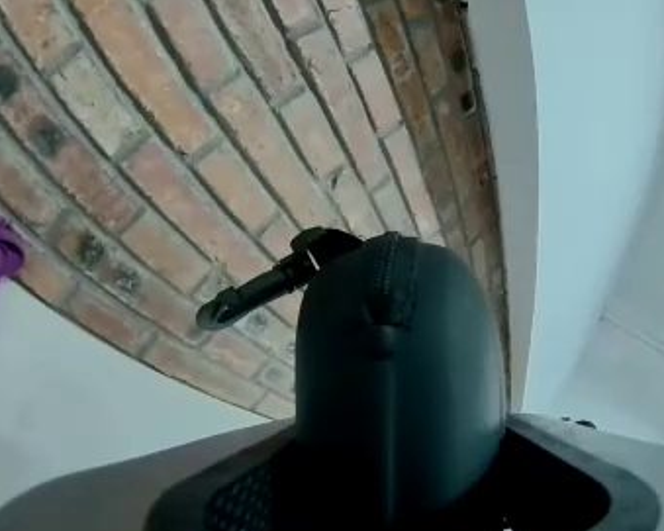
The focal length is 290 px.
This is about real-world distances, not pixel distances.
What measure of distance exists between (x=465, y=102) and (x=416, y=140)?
134 mm

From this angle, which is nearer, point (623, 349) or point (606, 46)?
point (606, 46)

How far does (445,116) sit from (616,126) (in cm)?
58.2

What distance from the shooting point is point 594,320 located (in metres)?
2.025

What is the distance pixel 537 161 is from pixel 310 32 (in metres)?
0.402

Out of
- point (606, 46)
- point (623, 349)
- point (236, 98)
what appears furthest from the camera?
point (623, 349)

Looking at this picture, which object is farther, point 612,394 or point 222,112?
point 612,394

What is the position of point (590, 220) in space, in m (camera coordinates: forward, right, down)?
(0.696, 0.798, -0.154)

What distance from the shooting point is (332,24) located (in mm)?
318

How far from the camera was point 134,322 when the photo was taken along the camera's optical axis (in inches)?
14.58

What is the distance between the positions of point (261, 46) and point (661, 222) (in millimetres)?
2713

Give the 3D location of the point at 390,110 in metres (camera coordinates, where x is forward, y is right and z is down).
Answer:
(0.412, 0.081, -0.235)

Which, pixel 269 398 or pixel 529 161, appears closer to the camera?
pixel 529 161

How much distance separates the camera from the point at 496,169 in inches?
20.71

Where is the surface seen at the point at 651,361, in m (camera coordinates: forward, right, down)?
(2.041, 3.584, 1.117)

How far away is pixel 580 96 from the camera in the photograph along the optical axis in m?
0.389

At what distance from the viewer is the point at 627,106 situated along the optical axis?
524mm

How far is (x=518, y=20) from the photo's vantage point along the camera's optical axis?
274mm

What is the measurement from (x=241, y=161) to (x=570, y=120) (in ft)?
1.857

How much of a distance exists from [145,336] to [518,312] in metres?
0.974

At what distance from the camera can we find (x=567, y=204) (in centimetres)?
54.5

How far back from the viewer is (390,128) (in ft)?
1.398

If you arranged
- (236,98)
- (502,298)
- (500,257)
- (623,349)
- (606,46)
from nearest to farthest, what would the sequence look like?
(236,98), (606,46), (500,257), (502,298), (623,349)
